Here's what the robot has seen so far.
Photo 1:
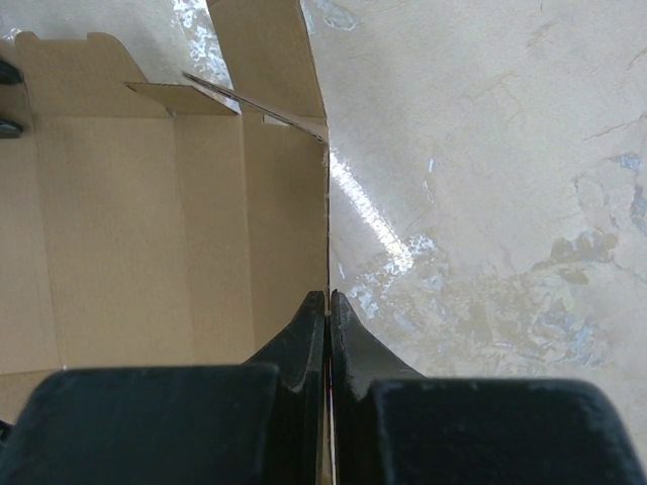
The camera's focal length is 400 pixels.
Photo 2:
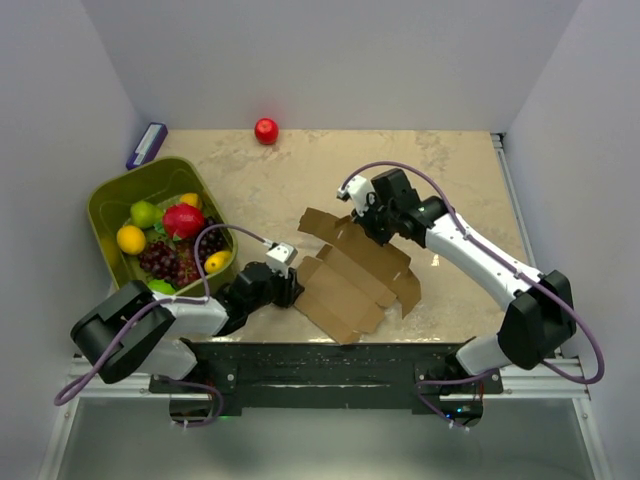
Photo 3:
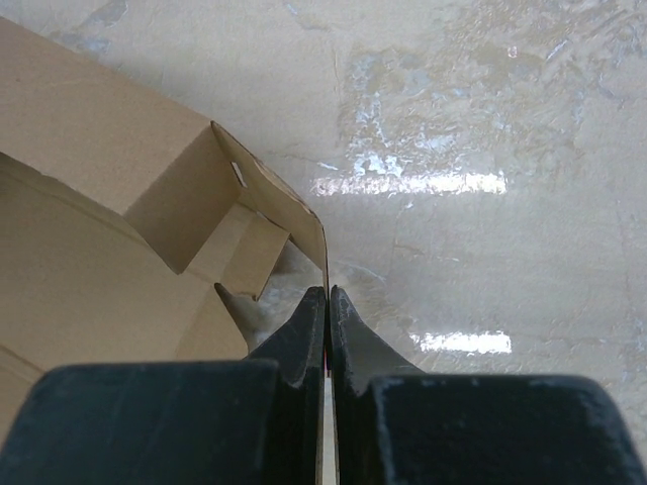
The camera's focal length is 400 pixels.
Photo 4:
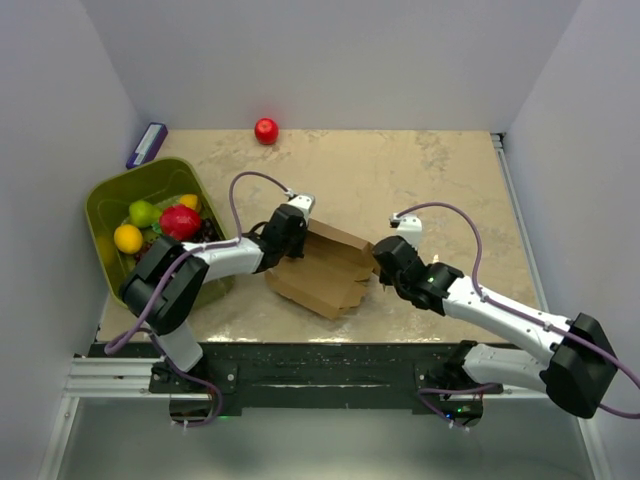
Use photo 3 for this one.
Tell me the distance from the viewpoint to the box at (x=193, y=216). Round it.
0.17 metres.
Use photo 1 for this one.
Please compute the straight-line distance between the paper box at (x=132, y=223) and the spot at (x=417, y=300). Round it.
0.21 metres.
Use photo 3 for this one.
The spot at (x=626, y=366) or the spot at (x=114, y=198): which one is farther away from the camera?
The spot at (x=626, y=366).
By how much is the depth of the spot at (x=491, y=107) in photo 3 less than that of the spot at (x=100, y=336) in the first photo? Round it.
0.04 metres.
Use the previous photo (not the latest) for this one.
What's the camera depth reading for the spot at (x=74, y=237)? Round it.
0.25 metres.
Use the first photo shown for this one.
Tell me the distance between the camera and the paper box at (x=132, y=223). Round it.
0.26 metres.
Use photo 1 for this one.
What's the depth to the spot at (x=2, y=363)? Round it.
0.27 metres.
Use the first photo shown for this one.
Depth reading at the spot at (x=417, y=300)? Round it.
0.30 metres.
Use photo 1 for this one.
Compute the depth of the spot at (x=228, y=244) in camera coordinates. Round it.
0.26 metres.
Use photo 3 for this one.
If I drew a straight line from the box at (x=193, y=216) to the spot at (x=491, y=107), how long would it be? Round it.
0.18 metres.
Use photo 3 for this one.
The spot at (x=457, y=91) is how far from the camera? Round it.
0.23 metres.
